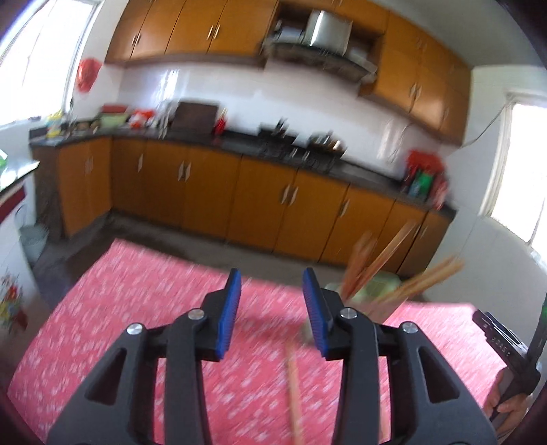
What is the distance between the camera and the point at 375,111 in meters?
1.616

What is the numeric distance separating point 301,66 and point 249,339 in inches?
79.00

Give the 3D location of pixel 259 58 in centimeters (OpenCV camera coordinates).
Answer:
(-10.1, -127.3, 125.8)

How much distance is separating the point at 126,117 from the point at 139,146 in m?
0.764

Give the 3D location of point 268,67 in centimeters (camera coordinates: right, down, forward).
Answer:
(-3.1, -139.0, 150.8)

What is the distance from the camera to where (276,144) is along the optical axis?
1.503m

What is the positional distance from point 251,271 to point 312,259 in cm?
50.9

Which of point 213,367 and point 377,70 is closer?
point 213,367

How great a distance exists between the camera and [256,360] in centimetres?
28.0

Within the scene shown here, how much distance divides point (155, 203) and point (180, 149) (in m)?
0.490

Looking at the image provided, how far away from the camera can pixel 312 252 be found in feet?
5.302

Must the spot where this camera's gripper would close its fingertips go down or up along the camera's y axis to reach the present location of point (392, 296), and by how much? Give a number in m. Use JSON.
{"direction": "down", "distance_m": 0.079}

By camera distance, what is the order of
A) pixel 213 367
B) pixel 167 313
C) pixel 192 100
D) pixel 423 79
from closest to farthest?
pixel 213 367 → pixel 167 313 → pixel 423 79 → pixel 192 100

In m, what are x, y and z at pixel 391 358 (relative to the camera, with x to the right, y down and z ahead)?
(0.048, 0.054, 0.061)

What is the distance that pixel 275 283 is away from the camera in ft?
4.533

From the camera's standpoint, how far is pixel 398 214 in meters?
1.435

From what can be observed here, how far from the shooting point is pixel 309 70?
58.97 inches

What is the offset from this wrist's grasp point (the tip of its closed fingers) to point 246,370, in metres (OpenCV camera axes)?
(-0.039, 0.187, 0.129)

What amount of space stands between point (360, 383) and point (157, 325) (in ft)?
1.122

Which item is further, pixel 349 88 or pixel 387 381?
pixel 349 88

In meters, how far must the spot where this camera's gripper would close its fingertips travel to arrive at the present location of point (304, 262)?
1.592

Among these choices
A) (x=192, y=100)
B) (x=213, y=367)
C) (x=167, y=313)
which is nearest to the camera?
(x=213, y=367)

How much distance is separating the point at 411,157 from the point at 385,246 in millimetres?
953

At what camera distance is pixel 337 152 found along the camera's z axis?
148.2 cm

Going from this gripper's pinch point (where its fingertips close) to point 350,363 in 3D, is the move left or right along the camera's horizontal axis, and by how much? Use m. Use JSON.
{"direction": "right", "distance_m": 0.025}

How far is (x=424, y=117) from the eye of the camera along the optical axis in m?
1.273

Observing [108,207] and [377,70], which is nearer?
[377,70]
